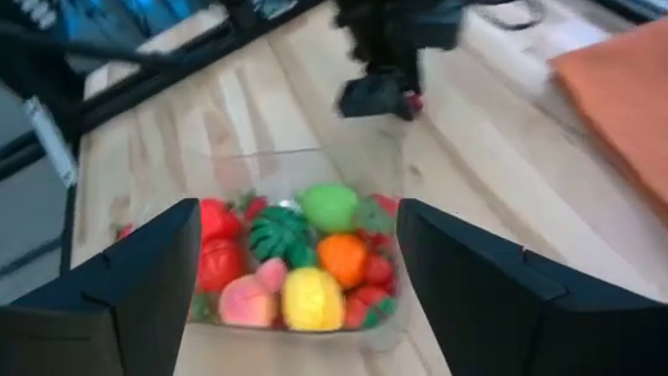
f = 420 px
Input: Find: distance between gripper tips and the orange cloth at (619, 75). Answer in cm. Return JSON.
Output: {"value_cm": 43.5}
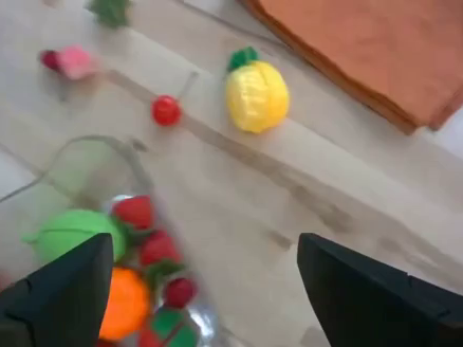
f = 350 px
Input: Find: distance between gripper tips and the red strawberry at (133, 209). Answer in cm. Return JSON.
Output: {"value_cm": 16.6}
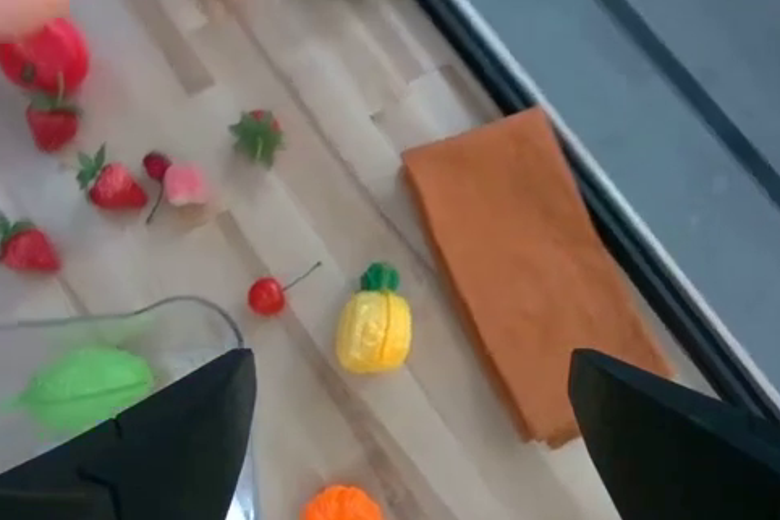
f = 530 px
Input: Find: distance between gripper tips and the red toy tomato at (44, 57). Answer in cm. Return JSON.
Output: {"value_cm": 39.0}
